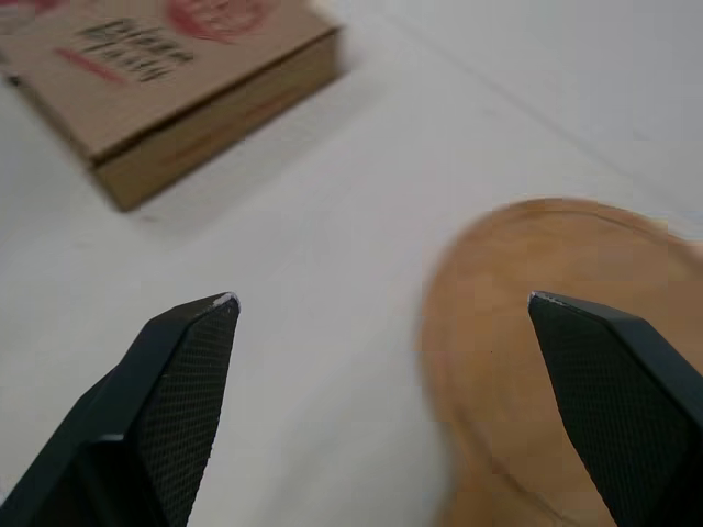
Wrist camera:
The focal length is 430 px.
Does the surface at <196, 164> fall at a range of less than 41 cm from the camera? yep
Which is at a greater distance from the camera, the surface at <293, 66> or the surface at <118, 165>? I think the surface at <293, 66>.
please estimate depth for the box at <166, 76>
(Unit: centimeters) 25 cm or so.
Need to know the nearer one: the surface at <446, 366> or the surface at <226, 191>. The surface at <446, 366>, it seems.
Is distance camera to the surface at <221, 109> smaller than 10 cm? nope
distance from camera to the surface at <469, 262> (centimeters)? It's 25 cm away.
